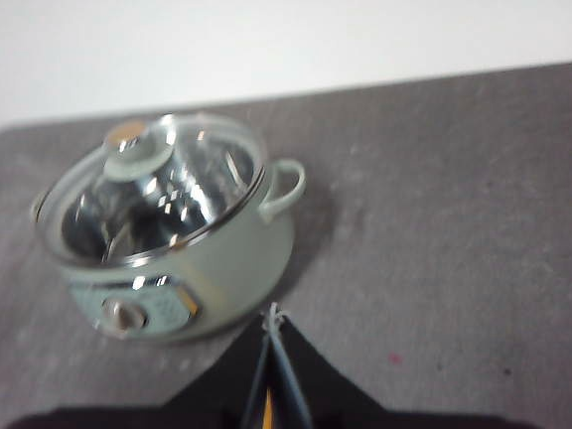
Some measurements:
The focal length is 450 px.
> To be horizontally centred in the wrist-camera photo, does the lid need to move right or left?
Right.
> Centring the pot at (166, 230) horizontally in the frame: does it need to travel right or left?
Right.
